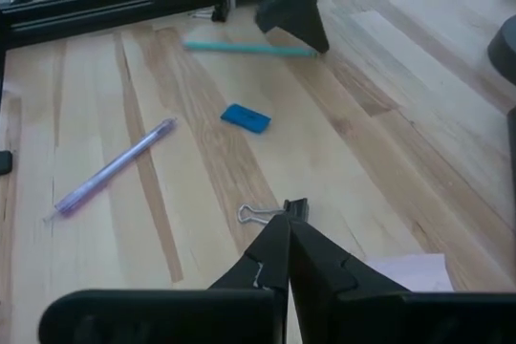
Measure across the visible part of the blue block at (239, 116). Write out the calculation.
True span ~ 4.8 cm
Edge pixels: (225, 110), (266, 127)
Span in the image = sqrt((266 - 225)**2 + (127 - 110)**2) = 44 px
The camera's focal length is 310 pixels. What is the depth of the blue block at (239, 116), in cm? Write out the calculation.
Distance from the camera = focal length * true span / span in the image = 310 * 4.8 / 44 = 33.8 cm
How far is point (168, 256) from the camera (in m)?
0.237
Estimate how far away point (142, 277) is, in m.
0.228
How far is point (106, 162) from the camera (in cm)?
29.0
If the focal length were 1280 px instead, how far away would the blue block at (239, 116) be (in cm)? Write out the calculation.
Distance from the camera = focal length * true span / span in the image = 1280 * 4.8 / 44 = 139.6 cm
